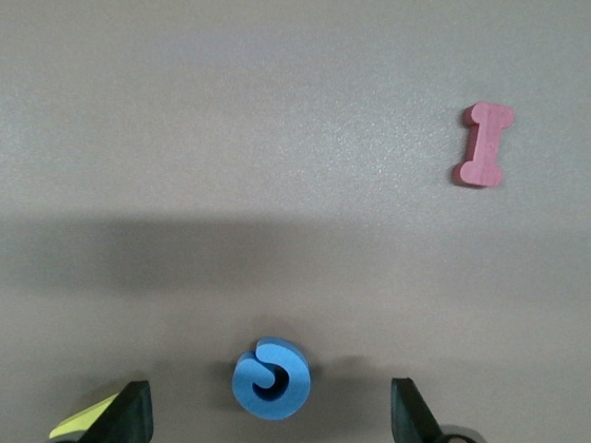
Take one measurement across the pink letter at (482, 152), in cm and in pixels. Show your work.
Physical size ≈ 3.2 cm
Edge pixels: (476, 185), (491, 104)
Size in pixels = √((491 − 476)² + (185 − 104)²) = 82 px
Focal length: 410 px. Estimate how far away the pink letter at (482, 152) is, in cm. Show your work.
Depth = focal length × physical size / size in pixels = 410 × 3.2 / 82 = 16.0 cm
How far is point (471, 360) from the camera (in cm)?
17.5
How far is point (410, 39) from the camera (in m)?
0.16
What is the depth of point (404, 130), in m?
0.17
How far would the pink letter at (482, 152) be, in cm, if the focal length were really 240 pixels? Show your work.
Depth = focal length × physical size / size in pixels = 240 × 3.2 / 82 = 9.4 cm
